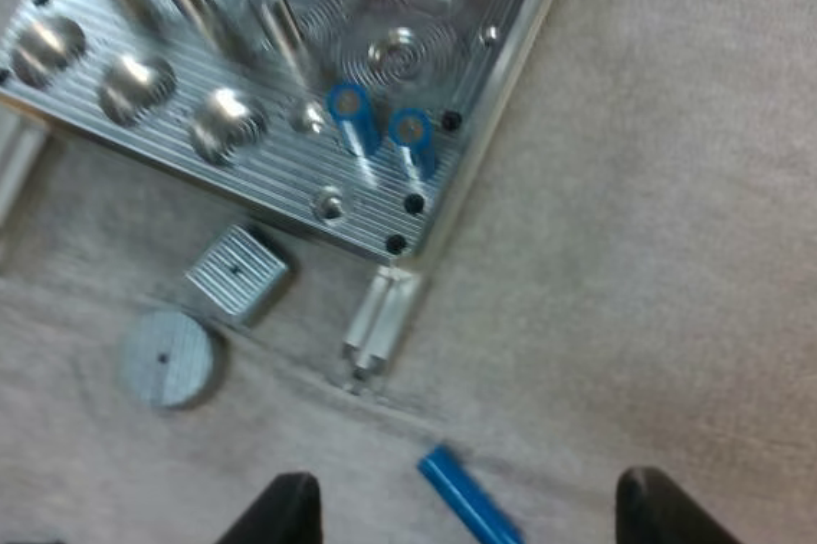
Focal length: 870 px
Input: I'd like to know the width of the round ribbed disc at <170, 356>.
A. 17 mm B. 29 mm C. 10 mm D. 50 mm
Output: D
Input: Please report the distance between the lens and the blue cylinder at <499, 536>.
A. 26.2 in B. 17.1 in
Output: B
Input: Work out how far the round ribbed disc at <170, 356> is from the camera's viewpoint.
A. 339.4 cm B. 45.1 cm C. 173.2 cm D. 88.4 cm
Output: B
